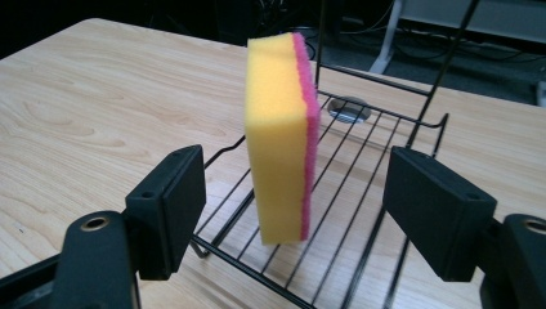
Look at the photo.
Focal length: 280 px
Looking through the camera, the yellow sponge at <278, 135> is about 110 mm away.
The real-world length of the yellow sponge at <278, 135> comes to approximately 121 mm.
The width across the yellow sponge at <278, 135> works out to 28 mm.
